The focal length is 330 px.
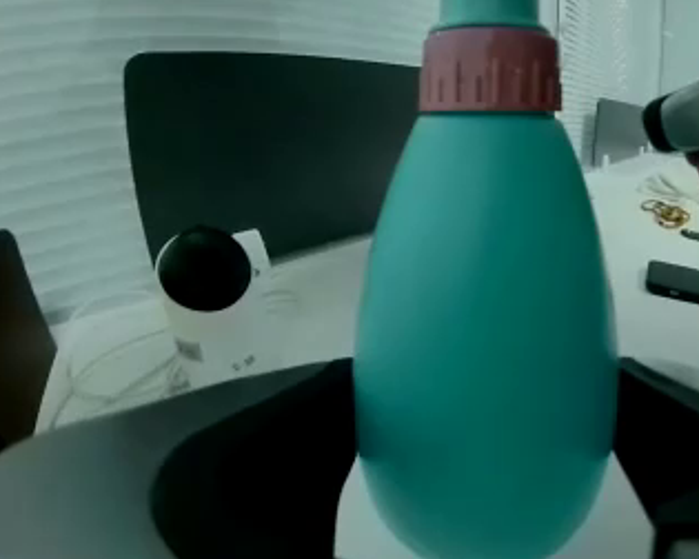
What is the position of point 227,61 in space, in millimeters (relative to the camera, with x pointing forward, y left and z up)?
(323, 145, 217)

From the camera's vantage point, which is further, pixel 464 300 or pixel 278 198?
pixel 278 198

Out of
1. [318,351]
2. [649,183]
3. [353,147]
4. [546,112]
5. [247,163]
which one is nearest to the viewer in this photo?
[546,112]

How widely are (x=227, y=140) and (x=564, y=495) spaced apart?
401 millimetres

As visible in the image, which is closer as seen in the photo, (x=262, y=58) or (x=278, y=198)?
(x=262, y=58)

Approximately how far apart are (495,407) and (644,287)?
37.0cm

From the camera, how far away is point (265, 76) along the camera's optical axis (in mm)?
348

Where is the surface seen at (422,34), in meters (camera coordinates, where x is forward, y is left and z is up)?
(0.453, -0.093, 0.401)

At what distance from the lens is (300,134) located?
0.395 meters

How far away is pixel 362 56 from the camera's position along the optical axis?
0.434 meters

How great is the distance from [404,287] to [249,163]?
37.0cm

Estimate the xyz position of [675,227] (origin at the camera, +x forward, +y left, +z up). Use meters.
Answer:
(0.387, -0.545, 0.062)

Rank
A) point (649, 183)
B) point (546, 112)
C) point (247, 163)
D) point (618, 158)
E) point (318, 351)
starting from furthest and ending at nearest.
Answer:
1. point (618, 158)
2. point (649, 183)
3. point (247, 163)
4. point (318, 351)
5. point (546, 112)

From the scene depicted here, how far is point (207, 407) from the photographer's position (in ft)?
0.206

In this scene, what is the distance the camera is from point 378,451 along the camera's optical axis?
0.076 metres

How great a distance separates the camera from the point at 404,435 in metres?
0.068

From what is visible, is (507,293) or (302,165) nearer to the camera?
(507,293)

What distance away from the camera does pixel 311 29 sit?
0.390 m

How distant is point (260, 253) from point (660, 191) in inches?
33.20

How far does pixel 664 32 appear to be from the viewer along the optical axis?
2.643 ft

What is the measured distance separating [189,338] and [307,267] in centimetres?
21.4

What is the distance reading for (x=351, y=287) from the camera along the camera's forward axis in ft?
1.283

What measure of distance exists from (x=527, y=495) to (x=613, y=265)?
15.88 inches
